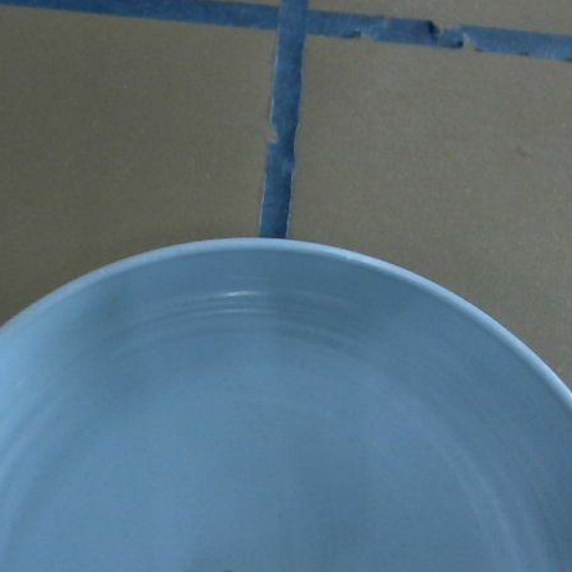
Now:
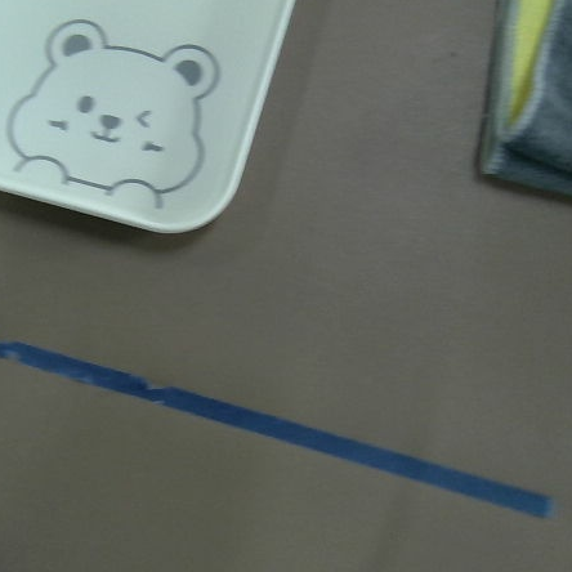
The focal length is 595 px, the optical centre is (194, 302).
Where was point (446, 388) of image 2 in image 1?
out of view
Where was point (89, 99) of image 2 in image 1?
out of view
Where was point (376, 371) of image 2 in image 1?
out of view
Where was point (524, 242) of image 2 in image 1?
out of view
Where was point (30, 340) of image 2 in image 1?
[484, 17]
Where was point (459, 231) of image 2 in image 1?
out of view
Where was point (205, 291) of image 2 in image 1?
out of view
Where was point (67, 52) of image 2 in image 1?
out of view
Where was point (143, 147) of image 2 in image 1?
out of view
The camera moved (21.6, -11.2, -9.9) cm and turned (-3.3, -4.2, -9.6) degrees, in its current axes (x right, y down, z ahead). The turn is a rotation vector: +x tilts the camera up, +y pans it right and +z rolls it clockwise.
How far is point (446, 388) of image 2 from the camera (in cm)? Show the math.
In image 1: out of view, so can't triangulate
Depth ≈ 28.1 cm
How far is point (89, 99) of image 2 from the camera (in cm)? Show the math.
In image 1: out of view, so can't triangulate
Depth ≈ 31.0 cm
